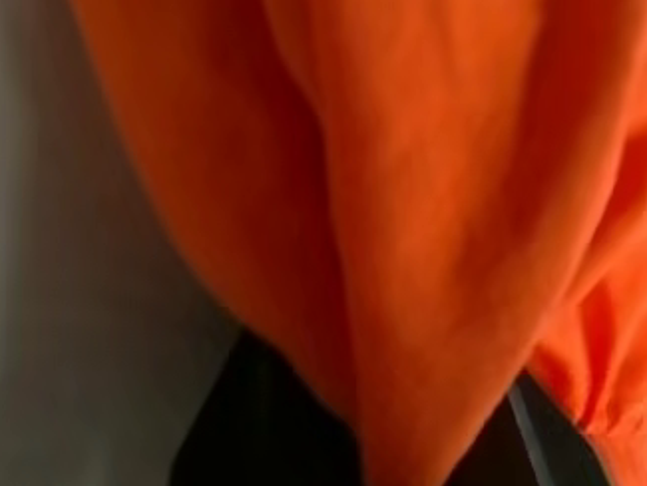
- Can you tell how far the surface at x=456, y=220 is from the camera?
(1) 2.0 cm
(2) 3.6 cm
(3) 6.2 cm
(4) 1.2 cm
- (3)
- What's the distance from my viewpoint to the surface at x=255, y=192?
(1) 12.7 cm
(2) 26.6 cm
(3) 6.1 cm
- (3)
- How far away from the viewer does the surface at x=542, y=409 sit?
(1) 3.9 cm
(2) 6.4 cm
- (2)
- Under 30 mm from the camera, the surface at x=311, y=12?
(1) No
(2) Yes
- (1)
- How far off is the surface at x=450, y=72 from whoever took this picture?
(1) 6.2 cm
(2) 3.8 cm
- (1)
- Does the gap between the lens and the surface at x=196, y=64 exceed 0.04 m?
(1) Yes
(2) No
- (1)
